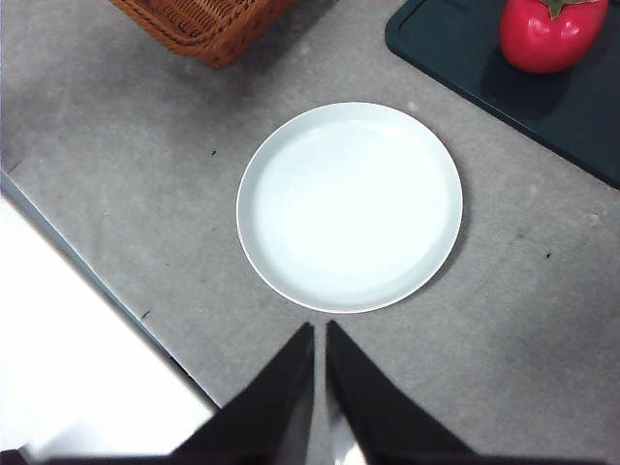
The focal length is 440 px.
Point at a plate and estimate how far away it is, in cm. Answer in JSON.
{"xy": [350, 196], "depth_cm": 37.5}
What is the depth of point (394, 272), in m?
0.347
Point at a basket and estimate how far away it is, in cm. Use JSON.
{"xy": [214, 31], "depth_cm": 37.8}
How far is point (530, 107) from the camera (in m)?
0.374
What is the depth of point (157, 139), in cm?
42.8
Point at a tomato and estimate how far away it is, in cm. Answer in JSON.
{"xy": [545, 34], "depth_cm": 33.0}
